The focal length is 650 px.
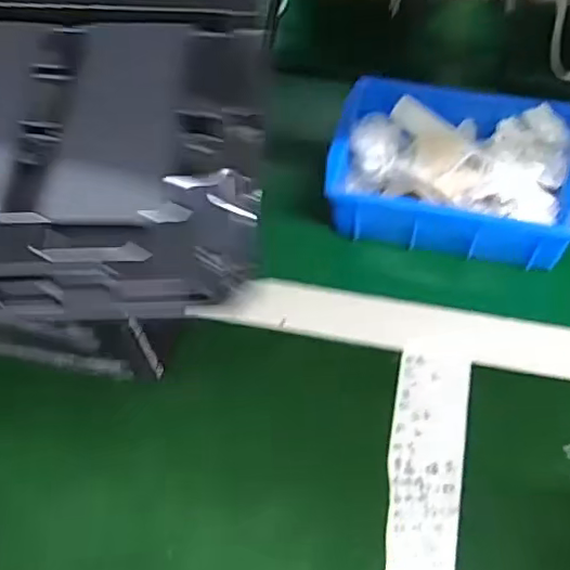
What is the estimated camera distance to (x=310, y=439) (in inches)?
18.53

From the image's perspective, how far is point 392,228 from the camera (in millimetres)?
526

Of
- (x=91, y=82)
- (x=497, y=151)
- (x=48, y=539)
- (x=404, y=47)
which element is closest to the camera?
(x=91, y=82)

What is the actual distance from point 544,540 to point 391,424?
12.3cm

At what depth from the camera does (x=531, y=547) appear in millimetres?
420

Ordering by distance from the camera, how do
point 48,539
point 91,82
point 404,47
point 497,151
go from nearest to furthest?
point 91,82 → point 48,539 → point 497,151 → point 404,47

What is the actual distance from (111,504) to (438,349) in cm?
26.5

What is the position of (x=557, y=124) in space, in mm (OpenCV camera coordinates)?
(218, -129, 511)

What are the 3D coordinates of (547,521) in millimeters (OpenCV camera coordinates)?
(172, 155, 424)

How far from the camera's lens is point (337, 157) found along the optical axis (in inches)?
20.70

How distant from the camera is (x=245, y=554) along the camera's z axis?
0.43 m

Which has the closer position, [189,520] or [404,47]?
[189,520]

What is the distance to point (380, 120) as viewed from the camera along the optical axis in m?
0.54

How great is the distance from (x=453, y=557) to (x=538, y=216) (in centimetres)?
26.9

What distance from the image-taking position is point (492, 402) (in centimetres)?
46.7

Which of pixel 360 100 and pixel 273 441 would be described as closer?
pixel 273 441

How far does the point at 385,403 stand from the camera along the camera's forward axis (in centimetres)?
48.1

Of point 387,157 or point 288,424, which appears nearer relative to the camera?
point 288,424

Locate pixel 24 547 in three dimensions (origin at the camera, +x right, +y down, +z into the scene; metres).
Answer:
(-0.178, 0.179, 0.447)

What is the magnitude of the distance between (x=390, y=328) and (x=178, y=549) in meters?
0.22

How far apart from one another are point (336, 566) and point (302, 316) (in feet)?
0.61

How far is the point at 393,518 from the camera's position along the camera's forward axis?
0.44 m

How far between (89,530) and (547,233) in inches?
15.67
